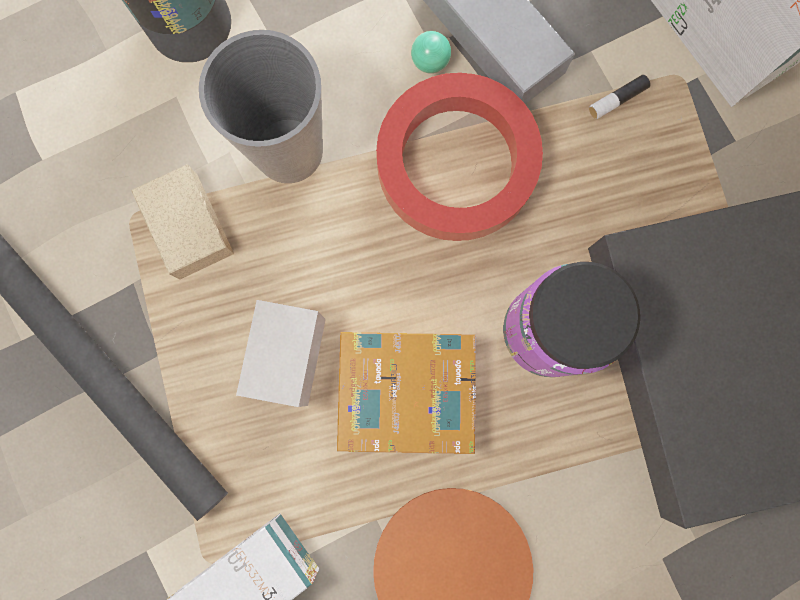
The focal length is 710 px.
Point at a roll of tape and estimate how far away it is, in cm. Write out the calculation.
Pixel: (472, 101)
Opposite edges: (459, 73), (459, 240)
Apparent span = 240 - 73 = 167 px
Real span ≈ 11.2 cm
Depth = focal length · real span / apparent span = 710 · 11.2 / 167 = 47.6 cm
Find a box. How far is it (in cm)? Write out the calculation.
Pixel: (406, 393)
Opposite edges: (339, 391), (474, 394)
Apparent span = √((474 - 339)² + (394 - 391)²) = 135 px
Real span ≈ 8.4 cm
Depth = focal length · real span / apparent span = 710 · 8.4 / 135 = 44.2 cm
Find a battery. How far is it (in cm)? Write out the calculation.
Pixel: (619, 96)
Opposite edges: (591, 113), (648, 79)
Apparent span = √((648 - 591)² + (113 - 79)²) = 66 px
Real span ≈ 4.6 cm
Depth = focal length · real span / apparent span = 710 · 4.6 / 66 = 49.5 cm
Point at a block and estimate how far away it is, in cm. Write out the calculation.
Pixel: (281, 354)
Opposite edges: (272, 401), (291, 306)
Apparent span = √((291 - 272)² + (401 - 306)²) = 97 px
Real span ≈ 5.8 cm
Depth = focal length · real span / apparent span = 710 · 5.8 / 97 = 42.5 cm
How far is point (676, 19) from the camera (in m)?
0.492
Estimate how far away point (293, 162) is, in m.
0.435
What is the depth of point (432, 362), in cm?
44.4
